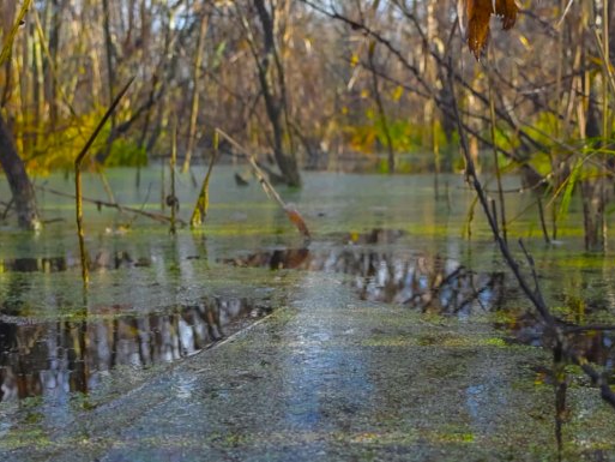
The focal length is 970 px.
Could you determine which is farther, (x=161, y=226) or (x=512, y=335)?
(x=161, y=226)

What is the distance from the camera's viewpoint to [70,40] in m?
5.25

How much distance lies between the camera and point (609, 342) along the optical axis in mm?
1296

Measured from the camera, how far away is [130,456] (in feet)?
2.87

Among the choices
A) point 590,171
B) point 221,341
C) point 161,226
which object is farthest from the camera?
point 161,226

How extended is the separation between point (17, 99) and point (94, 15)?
2.66 meters

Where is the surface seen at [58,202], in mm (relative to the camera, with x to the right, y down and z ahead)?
(-934, -108, 3605)

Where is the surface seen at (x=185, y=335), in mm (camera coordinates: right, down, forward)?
(-174, 149, 1374)

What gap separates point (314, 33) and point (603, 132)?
704cm

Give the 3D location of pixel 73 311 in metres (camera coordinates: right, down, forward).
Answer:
(-0.37, 0.13, 1.53)

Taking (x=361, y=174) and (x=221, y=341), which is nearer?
(x=221, y=341)

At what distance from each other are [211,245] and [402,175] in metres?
2.77

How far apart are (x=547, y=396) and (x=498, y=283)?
0.73 meters

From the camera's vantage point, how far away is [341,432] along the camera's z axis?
0.93 m

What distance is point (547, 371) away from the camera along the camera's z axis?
115 cm

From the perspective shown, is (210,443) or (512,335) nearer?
(210,443)

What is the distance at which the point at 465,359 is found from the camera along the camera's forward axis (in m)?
1.20

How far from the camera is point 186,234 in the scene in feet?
8.44

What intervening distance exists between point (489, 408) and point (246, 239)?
151 centimetres

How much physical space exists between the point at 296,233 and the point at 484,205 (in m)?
1.62

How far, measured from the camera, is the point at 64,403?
1044 mm

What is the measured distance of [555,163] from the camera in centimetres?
184

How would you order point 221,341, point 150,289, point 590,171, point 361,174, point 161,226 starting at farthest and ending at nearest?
point 361,174, point 161,226, point 590,171, point 150,289, point 221,341
